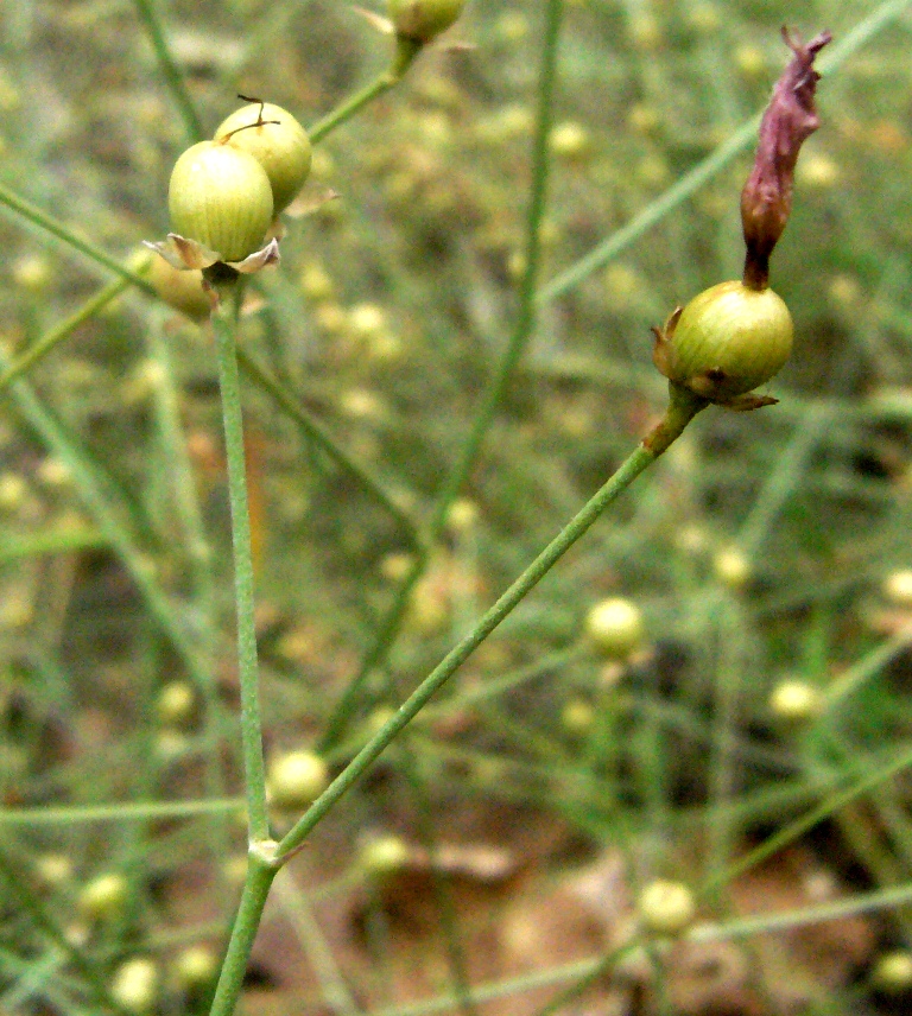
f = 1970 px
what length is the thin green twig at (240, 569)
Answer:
Probably 1.1 in.
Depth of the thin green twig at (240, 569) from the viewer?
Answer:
Depth: 3.9 in.
